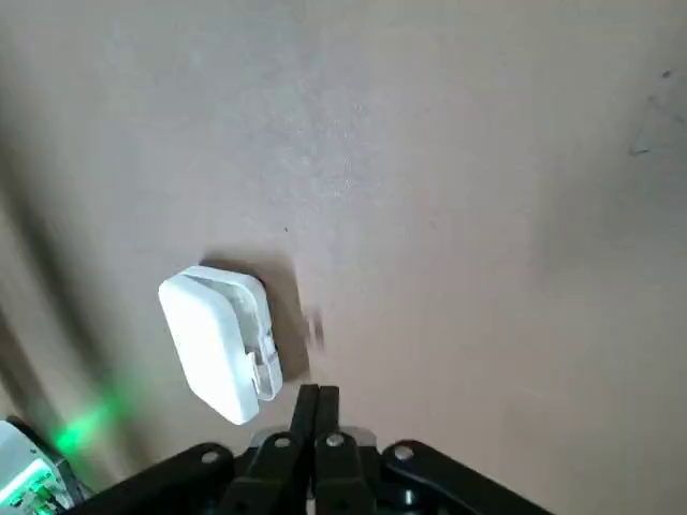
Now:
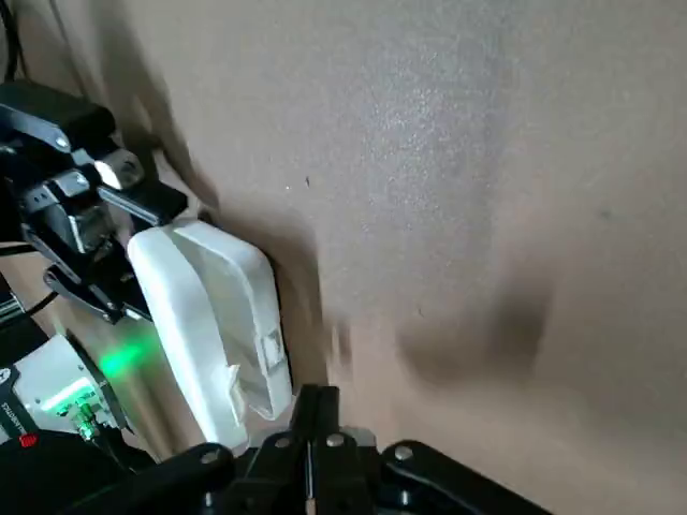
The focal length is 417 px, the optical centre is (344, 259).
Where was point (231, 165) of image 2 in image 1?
[230, 225]
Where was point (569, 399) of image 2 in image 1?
[444, 317]
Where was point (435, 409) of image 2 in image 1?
[380, 351]
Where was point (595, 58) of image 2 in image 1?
[415, 162]
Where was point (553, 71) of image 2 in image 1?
[401, 166]
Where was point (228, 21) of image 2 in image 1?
[230, 145]
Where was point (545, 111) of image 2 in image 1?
[402, 182]
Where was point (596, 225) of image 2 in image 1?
[432, 228]
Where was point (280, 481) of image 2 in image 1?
on the gripper
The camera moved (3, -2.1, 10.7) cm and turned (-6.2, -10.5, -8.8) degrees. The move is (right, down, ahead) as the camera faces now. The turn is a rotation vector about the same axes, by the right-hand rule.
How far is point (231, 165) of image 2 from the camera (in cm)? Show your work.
Match in image 1: (230, 225)
Lens distortion: small
Corrected for the turn = (230, 225) rotated by (6.2, 10.5, 8.8) degrees = (317, 170)
Disparity in x = 317 - 231 = 86 px
Pixels from centre = 317 - 344 = -27 px
Depth = (focal length × move right - pixels from centre × move ahead) / disparity = (417 × 3 - (-27) × 10.7) / 86 = (1251 - (-288.9)) / 86 = 1539.9 / 86 = 17.9 cm
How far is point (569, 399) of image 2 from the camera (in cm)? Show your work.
Match in image 1: (444, 317)
Lens distortion: small
Corrected for the turn = (444, 317) rotated by (6.2, 10.5, 8.8) degrees = (520, 295)
Disparity in y = 295 - 399 = -104 px
Pixels from centre = 295 - 259 = 36 px
Depth = (focal length × move down - pixels from centre × move ahead) / disparity = (417 × (-2.1) - 36 × 10.7) / (-104) = (-875.7 - 385.2) / (-104) = -1260.9 / (-104) = 12.1 cm
